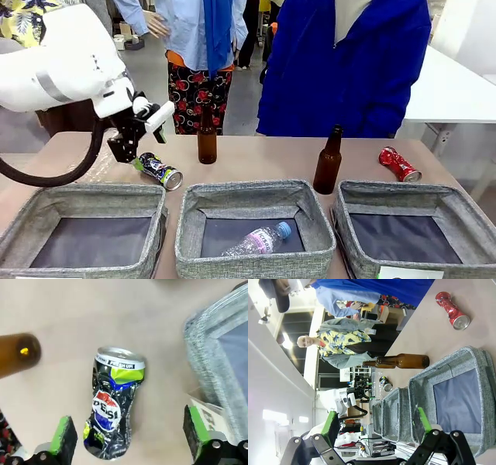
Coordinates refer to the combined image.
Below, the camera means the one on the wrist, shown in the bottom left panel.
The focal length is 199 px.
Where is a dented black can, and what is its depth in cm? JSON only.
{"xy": [112, 405], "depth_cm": 21.3}
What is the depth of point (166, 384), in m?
0.243
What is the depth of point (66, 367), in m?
0.271
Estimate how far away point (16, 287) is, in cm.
26.7
